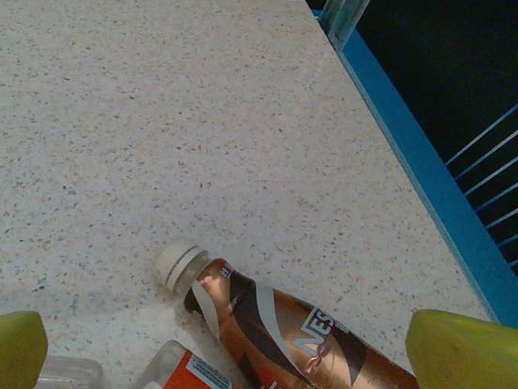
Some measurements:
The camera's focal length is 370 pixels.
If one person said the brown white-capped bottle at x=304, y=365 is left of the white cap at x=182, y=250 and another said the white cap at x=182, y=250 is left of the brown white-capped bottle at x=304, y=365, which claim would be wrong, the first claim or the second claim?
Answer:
the first claim
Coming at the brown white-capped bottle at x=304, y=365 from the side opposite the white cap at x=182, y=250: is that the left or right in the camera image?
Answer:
right
